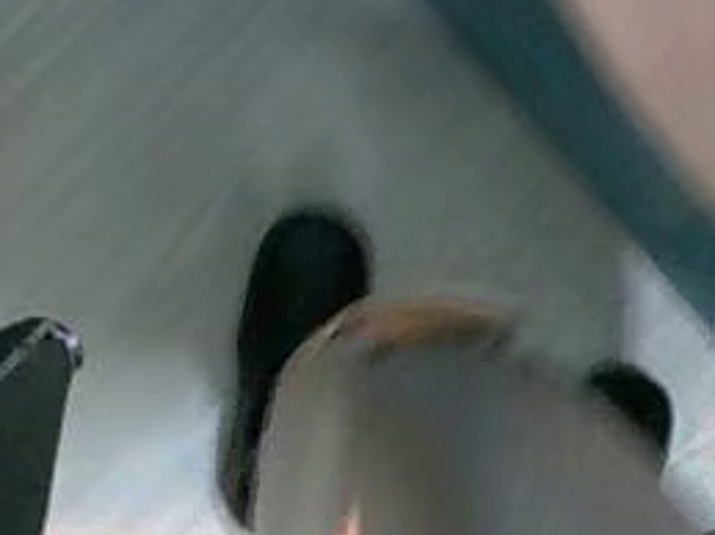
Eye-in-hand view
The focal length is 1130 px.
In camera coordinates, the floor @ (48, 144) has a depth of 611 millimetres.
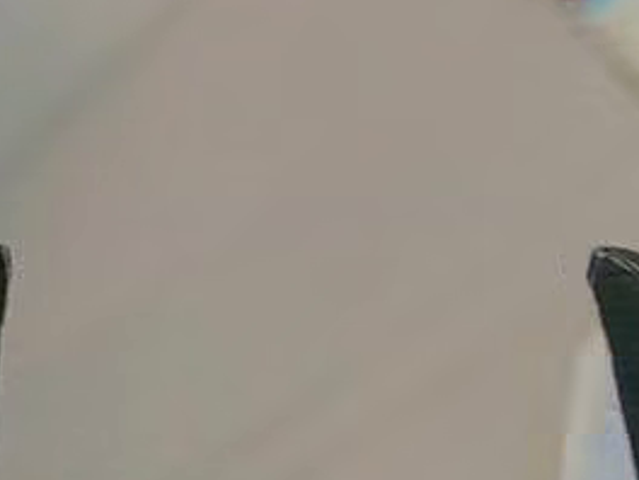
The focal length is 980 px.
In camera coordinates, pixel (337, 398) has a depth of 516 millimetres.
